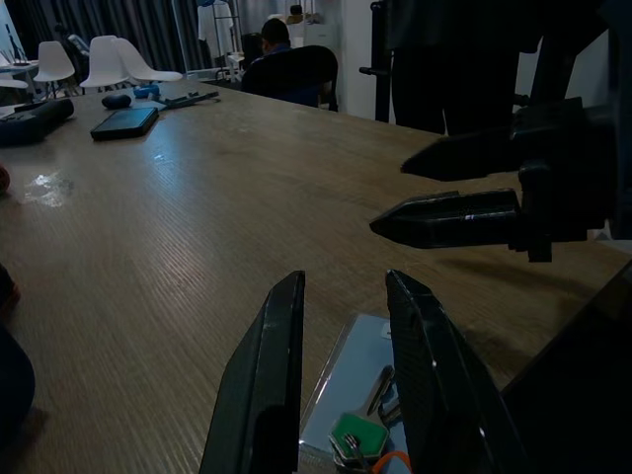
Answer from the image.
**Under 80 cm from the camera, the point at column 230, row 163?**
yep

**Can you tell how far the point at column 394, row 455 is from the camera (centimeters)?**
16.2 cm

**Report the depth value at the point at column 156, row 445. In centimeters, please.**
16.9 cm

